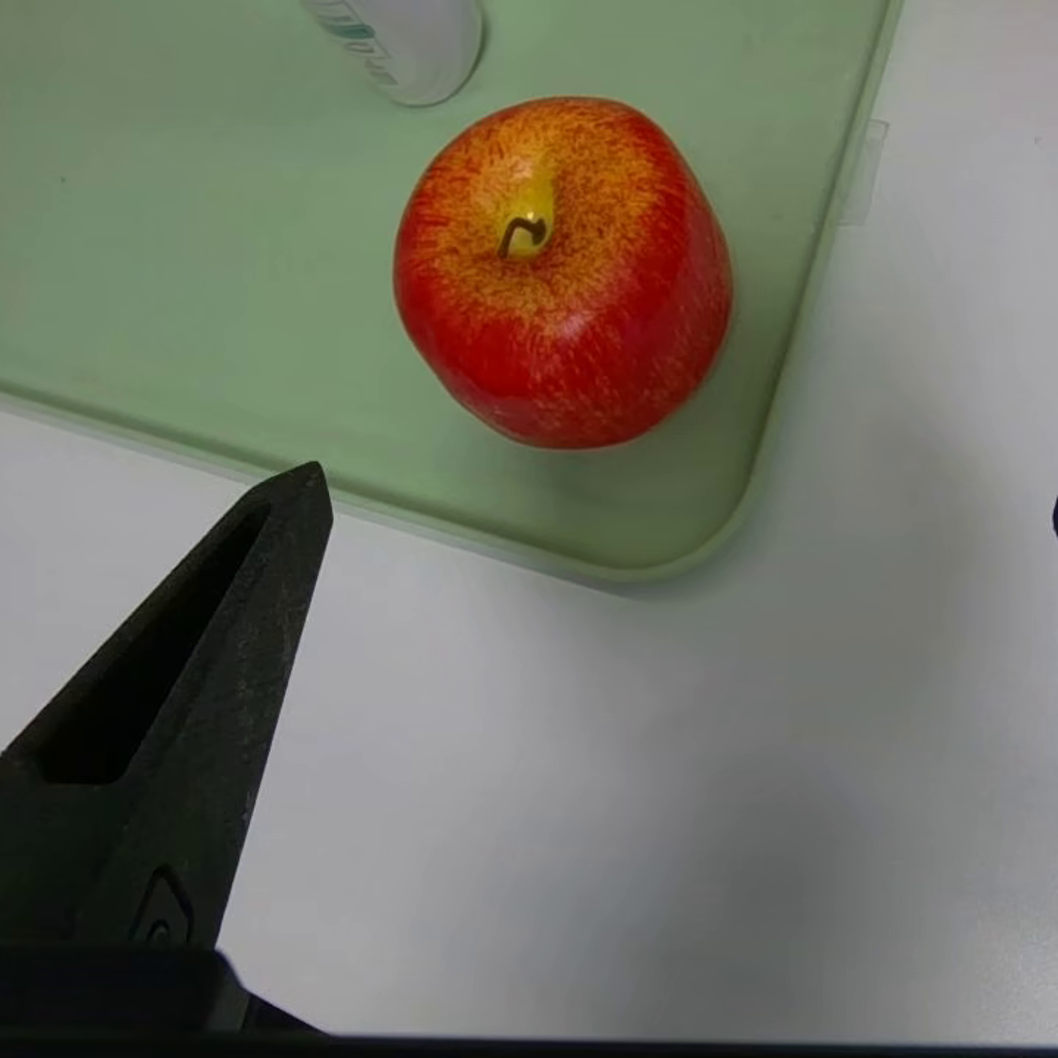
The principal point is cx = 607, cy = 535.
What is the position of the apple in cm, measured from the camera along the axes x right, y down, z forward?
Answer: (-0.9, -5.9, 20.0)
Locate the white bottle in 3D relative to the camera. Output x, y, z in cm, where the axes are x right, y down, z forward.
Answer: (-5.7, -14.3, 28.6)
